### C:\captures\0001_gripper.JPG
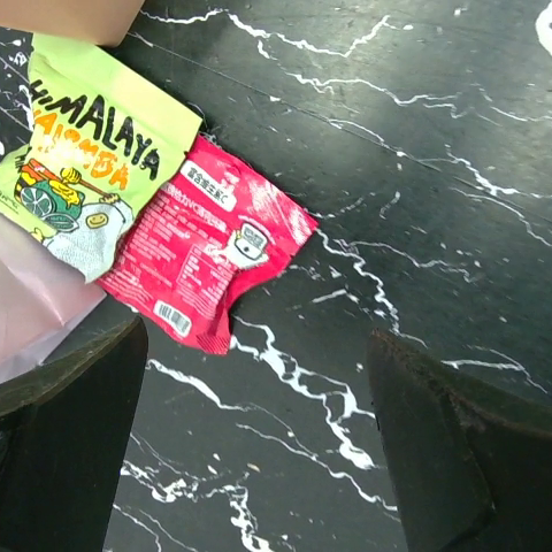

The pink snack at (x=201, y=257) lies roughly 7.9 cm from the fingertips.
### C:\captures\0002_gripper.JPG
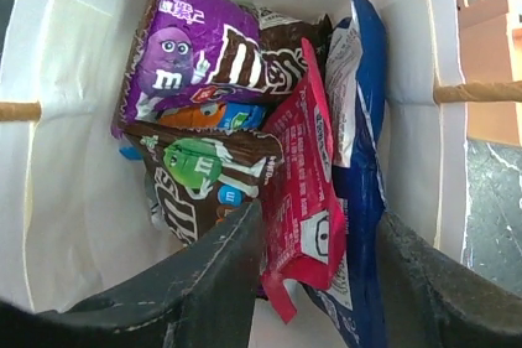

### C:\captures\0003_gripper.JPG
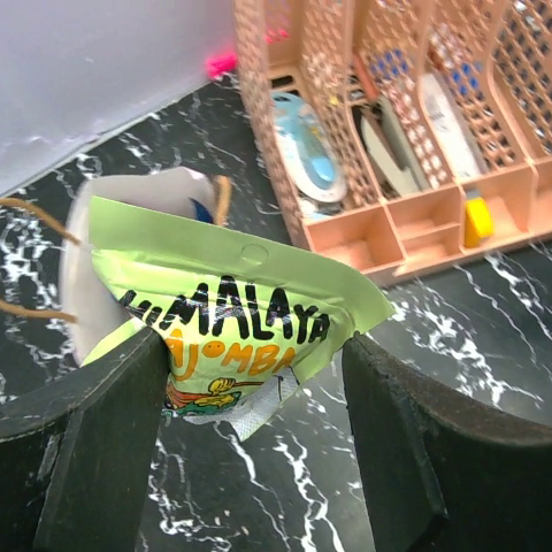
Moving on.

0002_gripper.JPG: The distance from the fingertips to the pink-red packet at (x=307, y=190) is 2.2 cm.
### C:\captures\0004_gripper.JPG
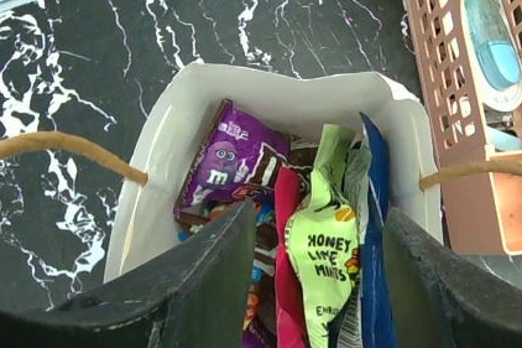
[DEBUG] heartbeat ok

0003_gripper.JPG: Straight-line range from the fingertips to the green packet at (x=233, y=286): 2.5 cm.
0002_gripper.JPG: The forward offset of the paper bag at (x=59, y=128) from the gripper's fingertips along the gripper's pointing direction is 0.9 cm.
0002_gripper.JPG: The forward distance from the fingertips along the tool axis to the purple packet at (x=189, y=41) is 5.2 cm.
